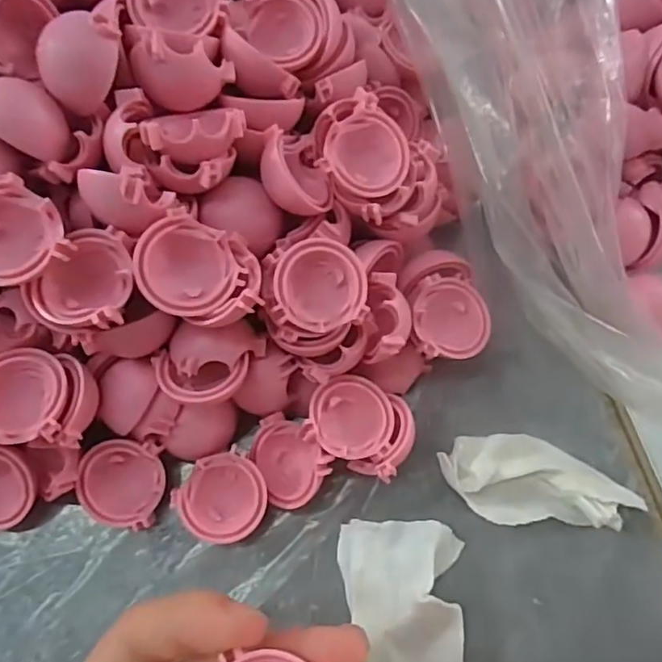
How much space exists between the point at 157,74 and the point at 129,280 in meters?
0.066

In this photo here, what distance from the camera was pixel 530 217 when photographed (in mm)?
203

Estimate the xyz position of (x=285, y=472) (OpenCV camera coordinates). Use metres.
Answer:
(-0.017, 0.052, 0.208)

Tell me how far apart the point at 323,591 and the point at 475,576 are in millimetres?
53

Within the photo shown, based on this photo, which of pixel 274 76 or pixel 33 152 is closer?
pixel 33 152

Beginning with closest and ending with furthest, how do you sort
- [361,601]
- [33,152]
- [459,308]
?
[33,152], [361,601], [459,308]

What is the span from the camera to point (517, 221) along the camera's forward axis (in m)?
0.204

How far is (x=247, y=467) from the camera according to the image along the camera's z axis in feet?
0.643

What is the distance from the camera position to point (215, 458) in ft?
0.660

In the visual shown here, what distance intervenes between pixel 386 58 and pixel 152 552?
202 millimetres

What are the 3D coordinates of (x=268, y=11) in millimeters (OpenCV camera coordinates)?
(-22, -113, 201)

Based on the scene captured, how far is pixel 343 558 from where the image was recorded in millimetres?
197

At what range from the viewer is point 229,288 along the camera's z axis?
174 mm

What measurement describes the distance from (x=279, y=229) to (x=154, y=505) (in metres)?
0.106

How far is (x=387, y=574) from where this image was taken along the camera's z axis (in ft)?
0.625

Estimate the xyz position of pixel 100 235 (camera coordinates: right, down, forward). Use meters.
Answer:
(-0.069, -0.028, 0.170)

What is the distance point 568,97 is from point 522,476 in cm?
13.4

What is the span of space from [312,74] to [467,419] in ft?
0.459

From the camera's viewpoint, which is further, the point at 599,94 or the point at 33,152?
the point at 599,94

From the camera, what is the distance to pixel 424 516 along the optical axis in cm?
20.6

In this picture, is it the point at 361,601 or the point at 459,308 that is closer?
the point at 361,601

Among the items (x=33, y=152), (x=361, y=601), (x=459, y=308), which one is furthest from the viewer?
(x=459, y=308)

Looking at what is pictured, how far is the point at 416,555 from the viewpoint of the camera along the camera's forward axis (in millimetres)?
193
